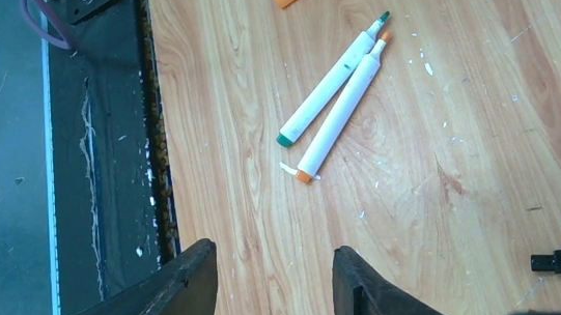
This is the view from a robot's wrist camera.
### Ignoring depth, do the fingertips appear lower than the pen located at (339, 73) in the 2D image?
Yep.

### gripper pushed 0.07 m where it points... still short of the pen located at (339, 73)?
Yep.

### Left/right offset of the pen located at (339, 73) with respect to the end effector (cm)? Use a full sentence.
Relative to the jaws, the side-to-side position of the pen located at (339, 73) is 3.7 cm right.

